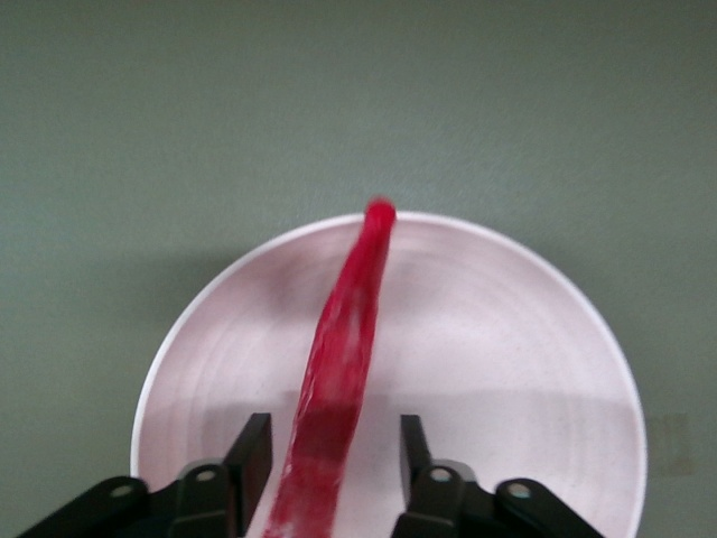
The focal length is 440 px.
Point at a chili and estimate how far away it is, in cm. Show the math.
Location: (348, 336)
Edges: (308, 364), (366, 379)
Size in the image = sqrt((366 - 308)**2 + (379 - 364)**2) = 60 px
Physical size ~ 2.4 cm
Depth = focal length * physical size / size in the image = 440 * 2.4 / 60 = 17.6 cm
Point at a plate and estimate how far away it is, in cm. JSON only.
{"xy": [505, 336], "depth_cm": 18.0}
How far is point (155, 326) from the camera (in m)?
0.190
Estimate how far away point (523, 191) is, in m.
0.187
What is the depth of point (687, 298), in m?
0.189
